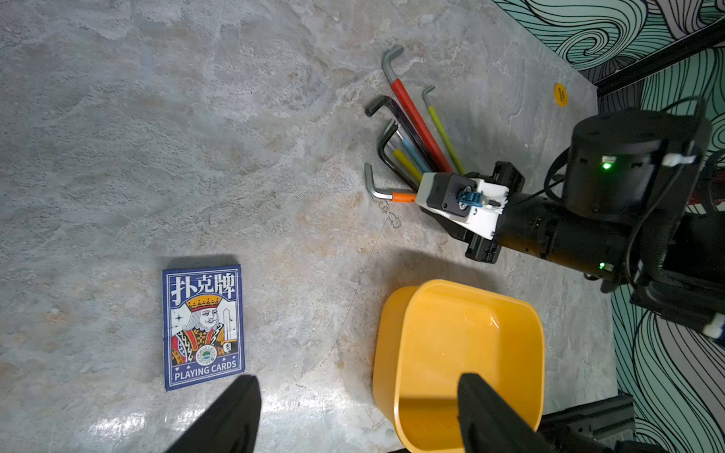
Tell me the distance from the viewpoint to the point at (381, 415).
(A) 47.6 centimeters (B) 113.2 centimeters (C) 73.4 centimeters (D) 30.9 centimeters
(D)
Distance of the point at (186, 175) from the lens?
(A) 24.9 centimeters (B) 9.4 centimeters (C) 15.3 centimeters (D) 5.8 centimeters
(A)
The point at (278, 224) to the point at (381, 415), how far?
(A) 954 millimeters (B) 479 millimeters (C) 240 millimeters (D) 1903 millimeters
(C)
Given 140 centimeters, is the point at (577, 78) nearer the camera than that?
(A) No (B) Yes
(B)
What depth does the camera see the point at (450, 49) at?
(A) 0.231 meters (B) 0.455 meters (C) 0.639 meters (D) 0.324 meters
(B)
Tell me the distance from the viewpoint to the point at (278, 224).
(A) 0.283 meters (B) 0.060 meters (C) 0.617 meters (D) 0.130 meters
(A)
